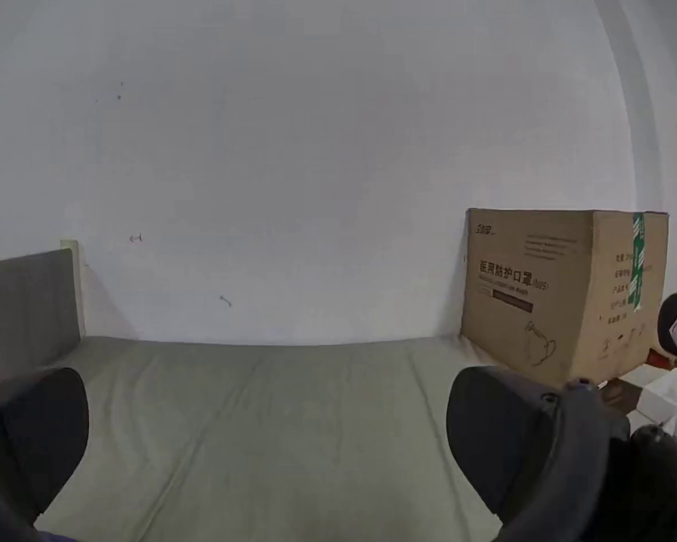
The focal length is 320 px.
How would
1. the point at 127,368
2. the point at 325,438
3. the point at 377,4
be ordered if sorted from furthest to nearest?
1. the point at 377,4
2. the point at 127,368
3. the point at 325,438

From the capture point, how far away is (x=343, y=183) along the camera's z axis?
3.672 feet

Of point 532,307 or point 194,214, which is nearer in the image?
point 532,307

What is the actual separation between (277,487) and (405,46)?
1.436 m

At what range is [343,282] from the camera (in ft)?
3.872

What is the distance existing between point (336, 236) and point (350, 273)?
0.142 meters

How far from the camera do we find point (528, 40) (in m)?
1.176

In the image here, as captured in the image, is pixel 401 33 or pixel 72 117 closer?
pixel 72 117

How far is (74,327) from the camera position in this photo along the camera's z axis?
0.911 m

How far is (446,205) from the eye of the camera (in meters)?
1.218

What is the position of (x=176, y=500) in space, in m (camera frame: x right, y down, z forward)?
(-0.240, 0.403, 0.419)

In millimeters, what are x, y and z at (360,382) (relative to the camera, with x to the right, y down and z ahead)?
(71, 321, 919)

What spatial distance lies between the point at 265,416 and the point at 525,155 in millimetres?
1417

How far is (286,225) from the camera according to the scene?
110.4 cm

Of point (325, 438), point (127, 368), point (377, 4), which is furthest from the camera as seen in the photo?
point (377, 4)

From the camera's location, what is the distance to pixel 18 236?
867 mm

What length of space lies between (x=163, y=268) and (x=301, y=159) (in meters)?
0.633

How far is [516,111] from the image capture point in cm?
121.9

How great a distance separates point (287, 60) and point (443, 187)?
29.84 inches

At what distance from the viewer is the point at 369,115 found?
1095 mm

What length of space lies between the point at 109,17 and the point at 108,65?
0.246 meters

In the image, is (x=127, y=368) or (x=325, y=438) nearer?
(x=325, y=438)

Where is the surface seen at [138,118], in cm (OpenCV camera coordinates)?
(-70.8, -54.1, 91.7)
